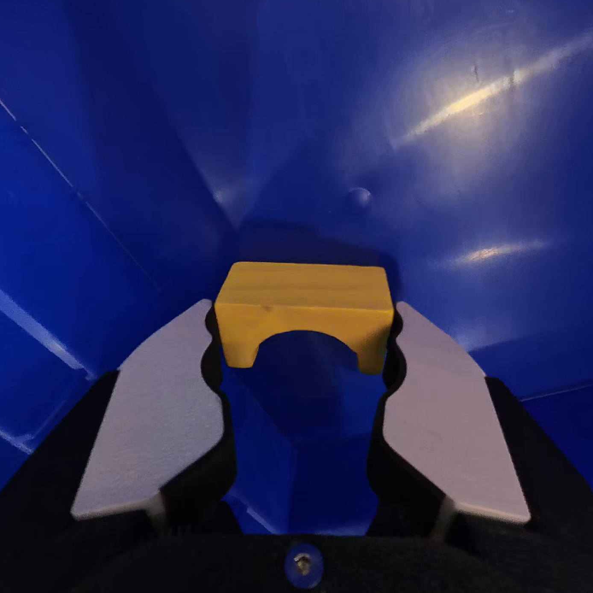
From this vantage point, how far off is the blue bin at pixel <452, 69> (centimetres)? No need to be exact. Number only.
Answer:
10
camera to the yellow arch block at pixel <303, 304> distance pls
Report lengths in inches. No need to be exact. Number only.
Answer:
4
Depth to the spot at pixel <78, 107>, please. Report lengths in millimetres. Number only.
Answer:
120
